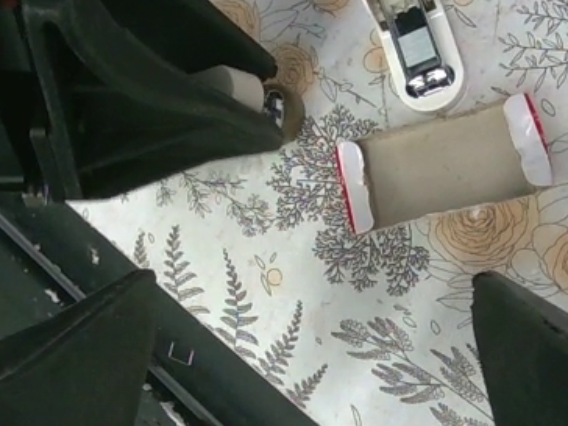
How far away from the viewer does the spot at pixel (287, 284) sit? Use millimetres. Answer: 262
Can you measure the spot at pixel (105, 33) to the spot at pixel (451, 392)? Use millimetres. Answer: 173
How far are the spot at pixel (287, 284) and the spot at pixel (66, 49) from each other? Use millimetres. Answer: 140
